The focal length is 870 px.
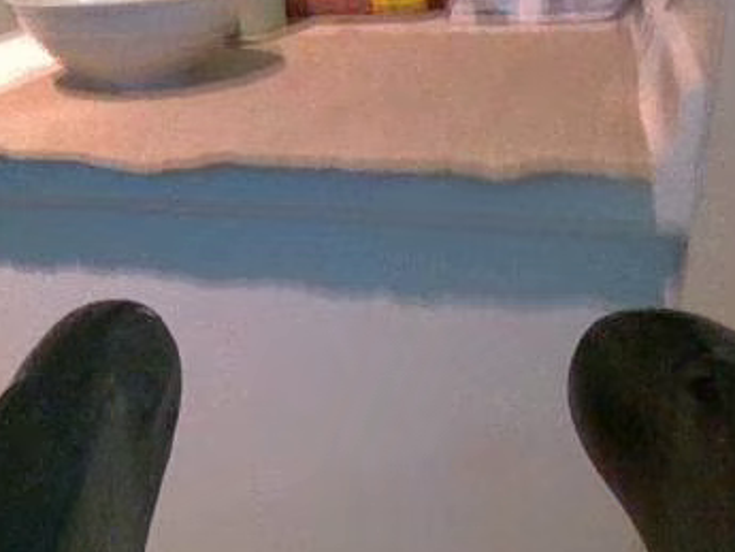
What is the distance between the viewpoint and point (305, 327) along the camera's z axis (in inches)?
18.93

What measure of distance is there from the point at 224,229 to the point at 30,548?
41.3 centimetres

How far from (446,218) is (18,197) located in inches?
9.50

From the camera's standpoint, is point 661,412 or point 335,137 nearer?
point 661,412

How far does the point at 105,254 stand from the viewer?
0.492 metres

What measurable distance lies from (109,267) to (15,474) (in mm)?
449

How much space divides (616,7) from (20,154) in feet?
1.506

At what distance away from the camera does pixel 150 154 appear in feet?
1.384

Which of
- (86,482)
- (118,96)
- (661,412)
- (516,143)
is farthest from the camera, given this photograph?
(118,96)

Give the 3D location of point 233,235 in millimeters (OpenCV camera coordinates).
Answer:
(-73, -22, 467)

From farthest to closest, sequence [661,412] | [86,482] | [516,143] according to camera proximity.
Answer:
[516,143] → [661,412] → [86,482]

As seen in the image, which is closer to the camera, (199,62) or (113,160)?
(113,160)

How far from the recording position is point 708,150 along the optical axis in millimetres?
372

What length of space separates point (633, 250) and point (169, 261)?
245mm

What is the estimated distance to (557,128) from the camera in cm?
42.1

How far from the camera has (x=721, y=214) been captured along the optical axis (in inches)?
15.13

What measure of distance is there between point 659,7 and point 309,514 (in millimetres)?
374

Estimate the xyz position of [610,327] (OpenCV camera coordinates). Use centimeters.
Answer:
(2.8, 0.6, 10.1)

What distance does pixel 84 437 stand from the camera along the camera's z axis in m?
0.069

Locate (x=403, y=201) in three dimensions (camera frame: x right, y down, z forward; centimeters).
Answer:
(1.7, -3.5, 41.7)

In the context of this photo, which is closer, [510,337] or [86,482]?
[86,482]

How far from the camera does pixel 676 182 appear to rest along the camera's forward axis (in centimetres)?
38.1

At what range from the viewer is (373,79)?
0.537 m
